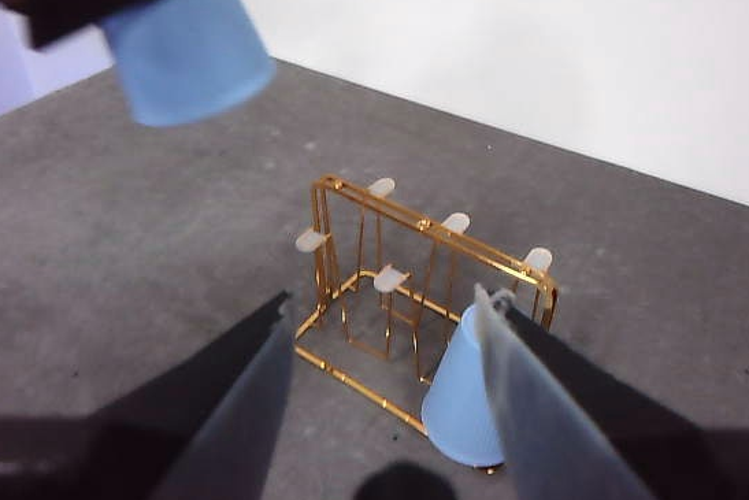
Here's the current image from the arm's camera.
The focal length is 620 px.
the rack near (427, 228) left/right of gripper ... Right.
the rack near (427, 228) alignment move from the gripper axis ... Right by 2.5 cm, down by 13.7 cm.
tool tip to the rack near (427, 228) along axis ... 33.2 cm.
